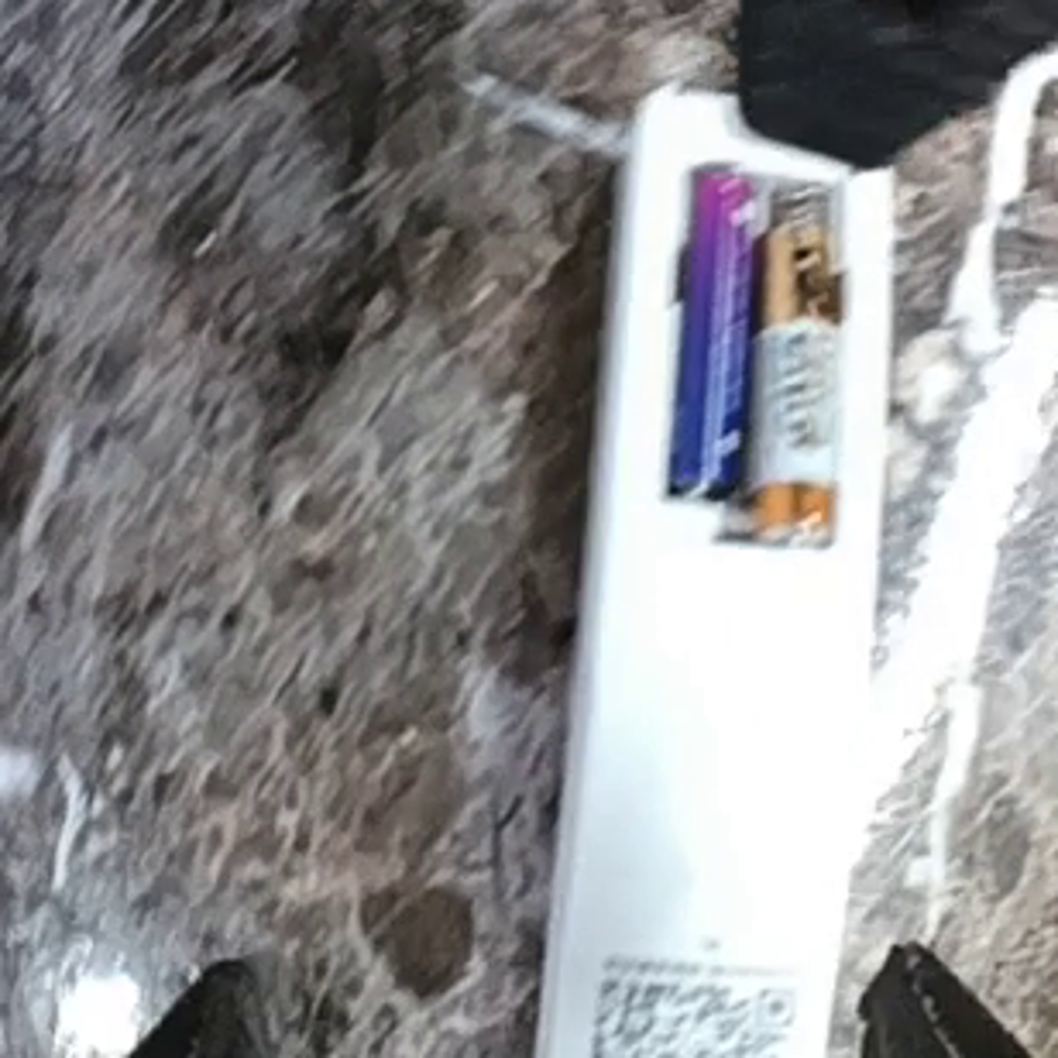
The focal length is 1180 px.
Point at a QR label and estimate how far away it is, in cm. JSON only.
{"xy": [692, 1045], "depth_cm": 12.9}
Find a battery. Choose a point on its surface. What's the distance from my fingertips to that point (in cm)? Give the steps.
Where the fingertips would meet: at (573, 1013), depth: about 9.2 cm
Battery: at (723, 197), depth: about 15.4 cm
Forward = object depth - fingertip depth = 15.4 - 9.2 = 6.2 cm
Right of the fingertips: about 2.1 cm
Down from the fingertips: about -7.9 cm
Straight-line distance = sqrt(forward^2 + right^2 + down^2) = sqrt(6.2^2 + 2.1^2 + (-7.9)^2) = 10.3 cm
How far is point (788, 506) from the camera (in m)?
0.14
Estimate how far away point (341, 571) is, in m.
0.16
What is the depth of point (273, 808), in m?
0.15
